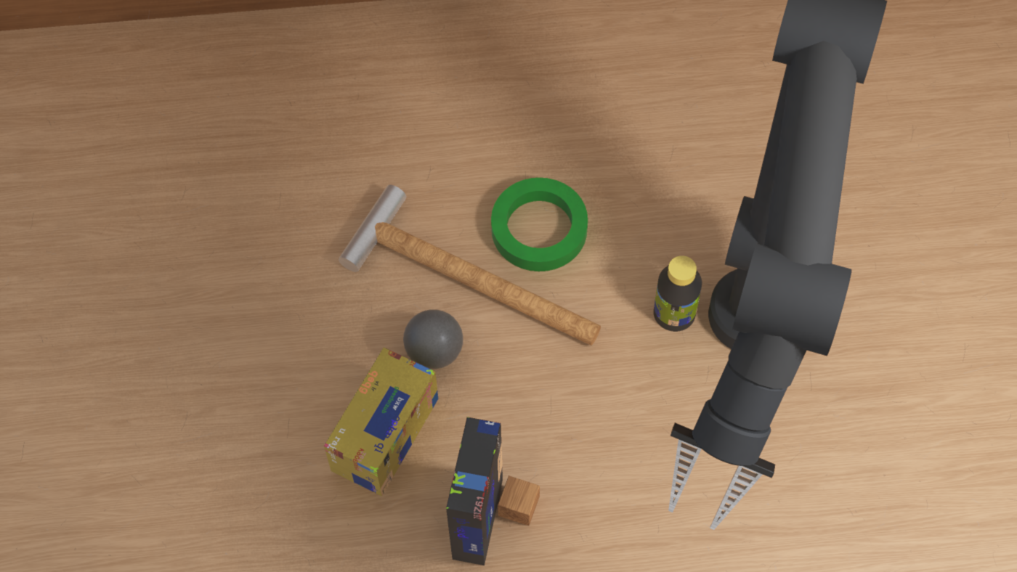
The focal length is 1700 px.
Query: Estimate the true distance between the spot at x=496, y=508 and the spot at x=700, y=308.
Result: 33 cm.
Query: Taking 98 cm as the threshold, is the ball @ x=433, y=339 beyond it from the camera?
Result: Yes.
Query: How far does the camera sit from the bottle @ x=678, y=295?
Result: 185 cm.
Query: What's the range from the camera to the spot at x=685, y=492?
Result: 184 cm.
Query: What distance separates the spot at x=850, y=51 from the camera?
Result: 143 cm.
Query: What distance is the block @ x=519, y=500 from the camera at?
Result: 180 cm.
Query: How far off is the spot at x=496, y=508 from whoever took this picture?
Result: 183 cm.
